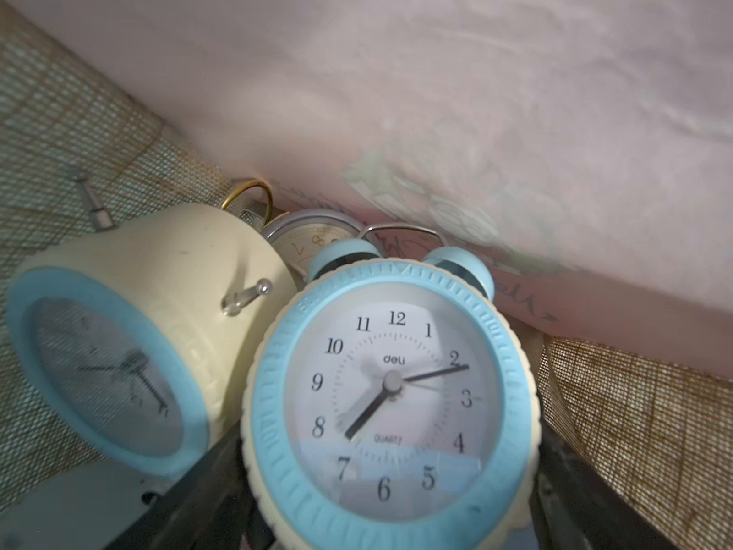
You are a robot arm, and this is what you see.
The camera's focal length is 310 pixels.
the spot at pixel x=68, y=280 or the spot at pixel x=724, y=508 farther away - The spot at pixel x=724, y=508.
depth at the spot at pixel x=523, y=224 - 4.3 in.
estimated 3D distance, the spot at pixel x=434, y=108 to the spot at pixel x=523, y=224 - 2.1 in.
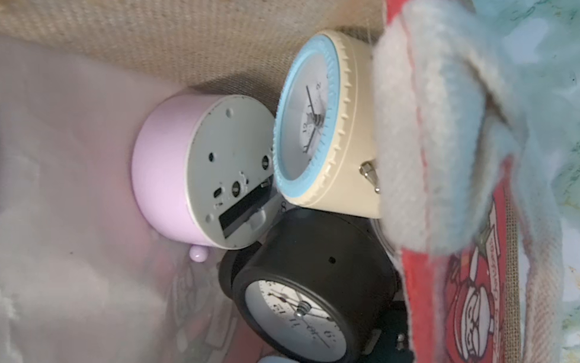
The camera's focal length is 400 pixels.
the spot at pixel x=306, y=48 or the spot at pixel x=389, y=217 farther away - The spot at pixel x=306, y=48.
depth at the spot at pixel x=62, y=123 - 7.8 in.
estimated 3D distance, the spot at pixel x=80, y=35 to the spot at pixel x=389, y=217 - 5.8 in.
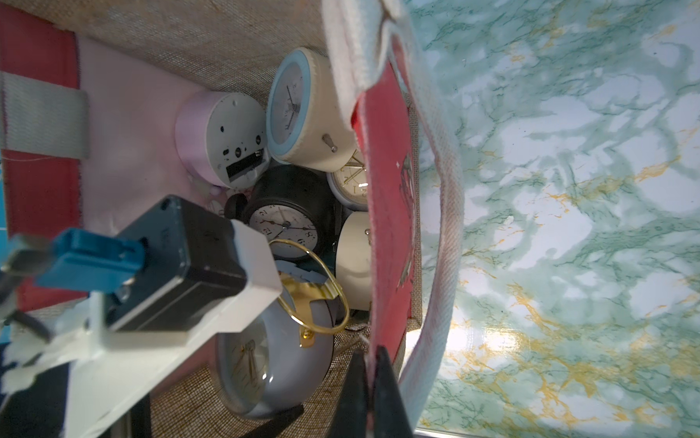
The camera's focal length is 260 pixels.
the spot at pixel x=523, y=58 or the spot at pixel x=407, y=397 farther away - The spot at pixel x=523, y=58.
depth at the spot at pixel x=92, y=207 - 7.2 in.
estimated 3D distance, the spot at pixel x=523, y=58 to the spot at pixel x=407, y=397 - 12.6 in.
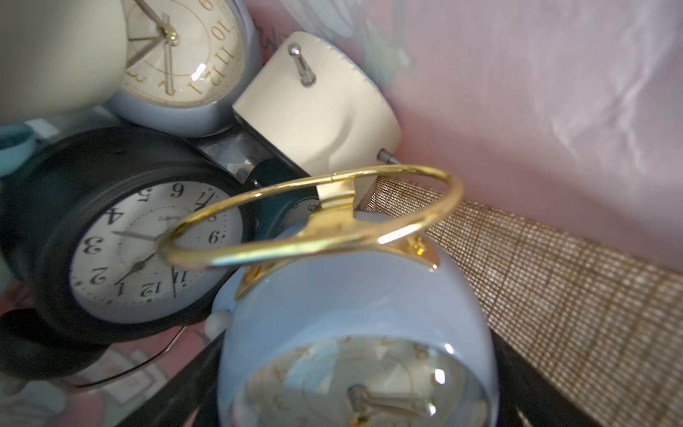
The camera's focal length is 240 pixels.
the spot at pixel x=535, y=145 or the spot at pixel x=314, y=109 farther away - The spot at pixel x=314, y=109.
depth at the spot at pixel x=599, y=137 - 3.0 in.
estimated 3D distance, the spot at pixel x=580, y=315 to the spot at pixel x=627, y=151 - 2.4 in.
